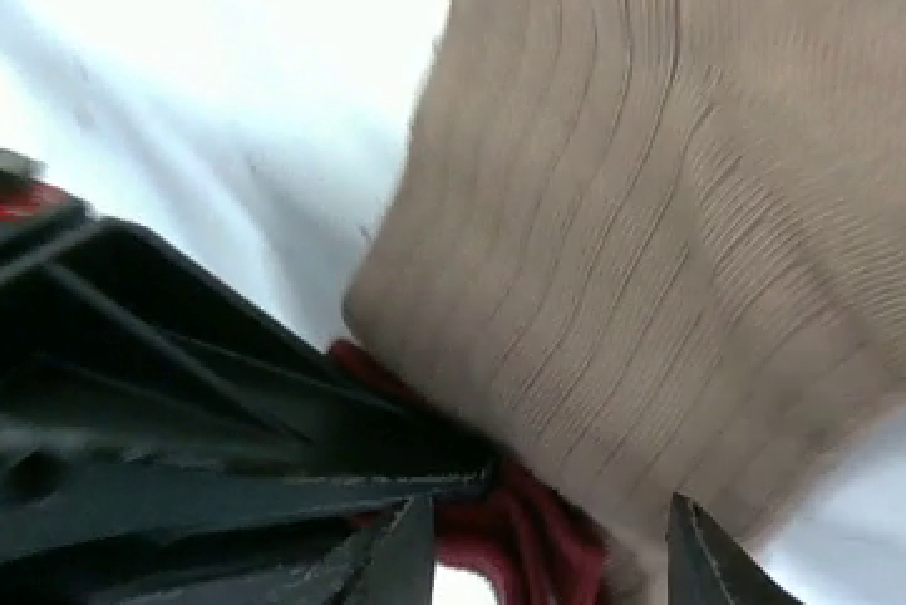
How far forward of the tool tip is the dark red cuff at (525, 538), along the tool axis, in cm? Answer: Around 1.0 cm forward.
